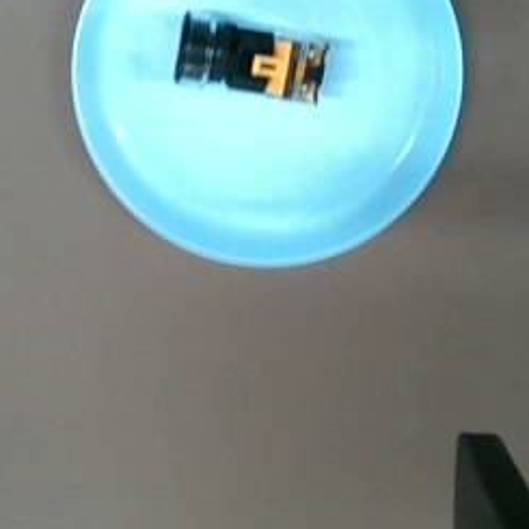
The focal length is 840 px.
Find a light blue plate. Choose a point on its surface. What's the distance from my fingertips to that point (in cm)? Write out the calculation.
Where the fingertips would meet: pixel (209, 479), depth ≈ 16.4 cm
Light blue plate: pixel (251, 180), depth ≈ 42.5 cm
Forward = object depth − fingertip depth = 42.5 − 16.4 = 26.1 cm
Right of the fingertips ≈ 0.5 cm
Down from the fingertips ≈ -5.3 cm
Straight-line distance = √(forward² + right² + down²) = √(26.1² + 0.5² + (-5.3)²) = 26.6 cm
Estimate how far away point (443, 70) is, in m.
0.399
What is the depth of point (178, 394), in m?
0.463
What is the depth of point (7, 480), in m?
0.481
